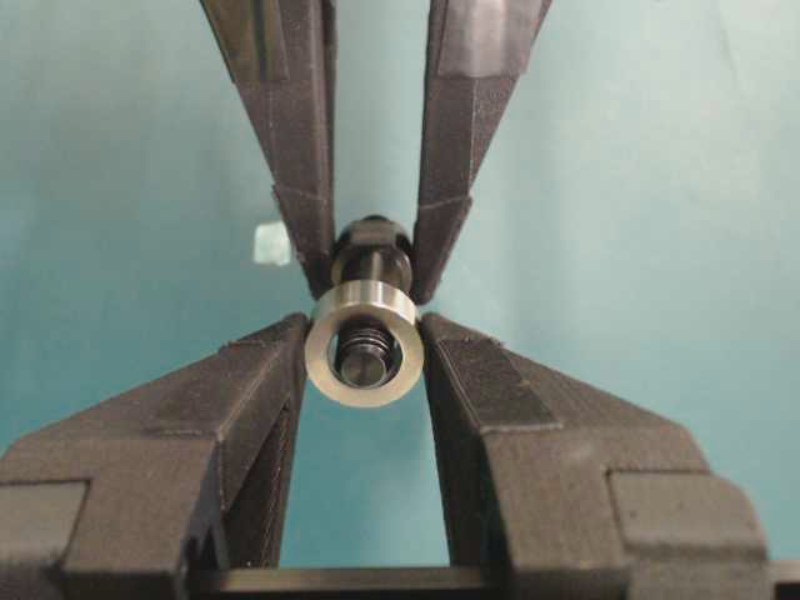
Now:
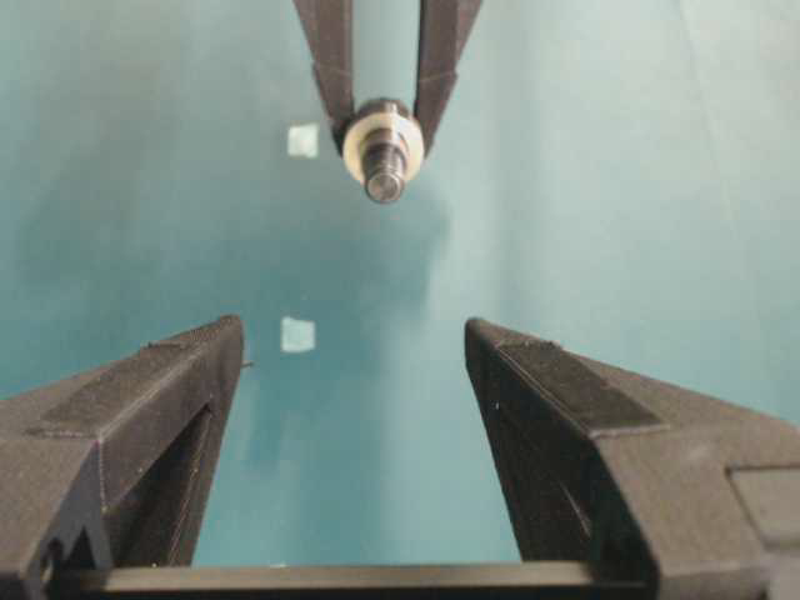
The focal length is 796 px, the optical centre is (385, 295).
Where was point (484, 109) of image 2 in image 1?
[504, 192]
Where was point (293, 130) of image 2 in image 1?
[260, 229]
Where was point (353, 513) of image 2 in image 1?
out of view
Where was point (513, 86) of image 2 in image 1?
[540, 161]
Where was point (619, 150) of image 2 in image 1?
[674, 245]
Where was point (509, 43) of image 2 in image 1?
[534, 101]
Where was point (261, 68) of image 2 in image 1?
[223, 142]
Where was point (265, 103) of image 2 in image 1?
[227, 191]
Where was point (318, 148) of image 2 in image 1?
[294, 252]
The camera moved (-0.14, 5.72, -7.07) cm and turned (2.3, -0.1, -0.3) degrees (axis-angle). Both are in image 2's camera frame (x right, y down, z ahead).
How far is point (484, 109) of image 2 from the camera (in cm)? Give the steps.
Match in image 1: (504, 192)
Lens distortion: small
Corrected for the turn = (504, 192) rotated by (-2.3, 0.1, 0.3) degrees = (505, 225)
Disparity in y = 225 - 109 = 116 px
Pixels from centre = 225 - 295 = -70 px
Depth = (focal length * move down - pixels from centre * move ahead) / disparity = (796 * 5.72 - (-70) * (-7.07)) / 116 = (4553.12 - 494.9) / 116 = 4058.22 / 116 = 35.0 cm
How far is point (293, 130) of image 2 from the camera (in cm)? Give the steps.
Match in image 1: (260, 229)
Lens distortion: small
Corrected for the turn = (260, 229) rotated by (-2.3, 0.1, 0.3) degrees = (262, 260)
Disparity in y = 260 - 130 = 130 px
Pixels from centre = 260 - 295 = -35 px
Depth = (focal length * move down - pixels from centre * move ahead) / disparity = (796 * 5.72 - (-35) * (-7.07)) / 130 = (4553.12 - 247.45) / 130 = 4305.67 / 130 = 33.1 cm
